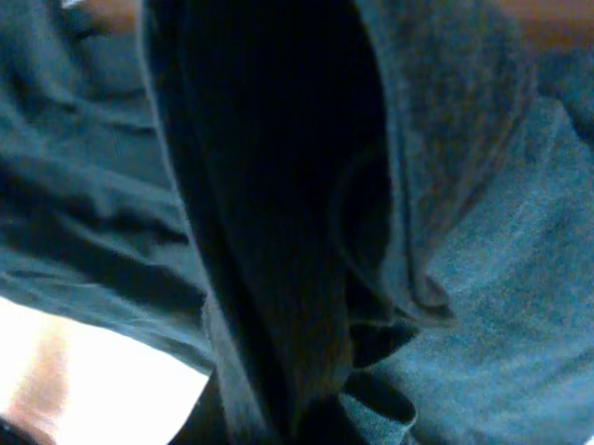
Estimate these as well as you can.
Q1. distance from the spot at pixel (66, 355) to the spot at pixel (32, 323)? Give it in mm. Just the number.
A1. 42

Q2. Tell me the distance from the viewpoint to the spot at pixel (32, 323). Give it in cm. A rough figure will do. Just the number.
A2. 34

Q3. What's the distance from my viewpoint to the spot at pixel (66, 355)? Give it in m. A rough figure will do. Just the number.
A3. 0.34

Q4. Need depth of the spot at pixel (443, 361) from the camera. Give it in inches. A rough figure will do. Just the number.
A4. 7

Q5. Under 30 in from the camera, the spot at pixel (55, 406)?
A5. Yes.

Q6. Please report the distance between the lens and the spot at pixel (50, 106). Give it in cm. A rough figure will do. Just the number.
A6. 21

